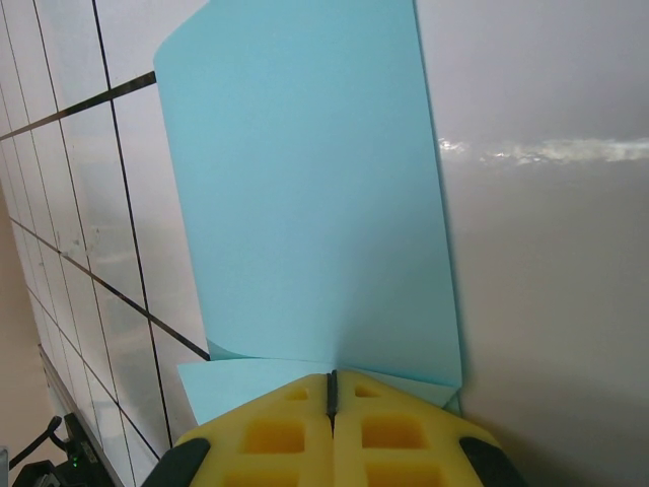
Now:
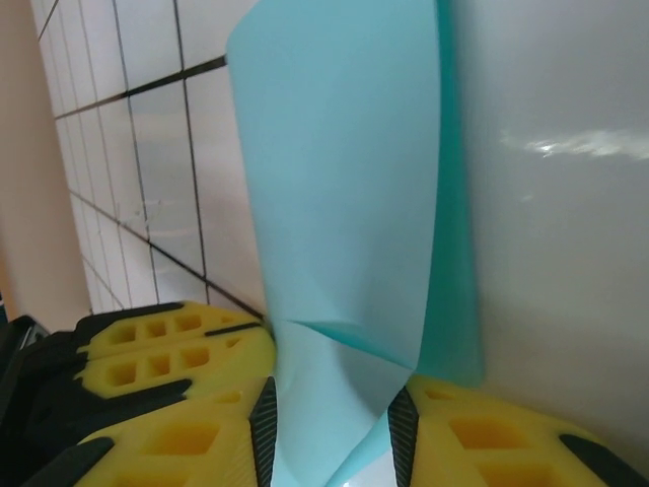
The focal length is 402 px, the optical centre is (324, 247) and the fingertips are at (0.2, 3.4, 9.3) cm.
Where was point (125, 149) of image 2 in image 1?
[60, 174]
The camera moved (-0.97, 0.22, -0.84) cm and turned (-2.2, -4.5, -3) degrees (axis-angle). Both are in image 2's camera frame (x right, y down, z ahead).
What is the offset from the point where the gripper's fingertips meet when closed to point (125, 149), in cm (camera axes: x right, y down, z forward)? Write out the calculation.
Same point in image 1: (60, 174)
Lens distortion: small
Corrected for the turn = (60, 174) rotated by (2.2, 4.5, 3) degrees = (105, 149)
Parallax in x = 105 - 125 = -20 px
Pixels from centre = 105 - 324 = -219 px
Depth = (focal length · move right - pixels from centre · move ahead) / parallax = (402 · (-0.97) - (-219) · (-0.84)) / (-20) = (-389.94 - 183.96) / (-20) = -573.9 / (-20) = 28.7 cm
Right of the camera = (x - centre x) · depth / focal length = (125 - 324) · 28.7 / 402 = -14.2 cm
Down from the camera = (y - centre y) · depth / focal length = (149 - 247) · 28.7 / 402 = -7.0 cm
From the fingertips = (right, down, depth) - fingertips = (-14.2, -7.0, 28.7) - (0.2, 3.4, 9.3) = (-14.4, -10.4, 19.4) cm
If I closed now, would that point be between the fingertips? no
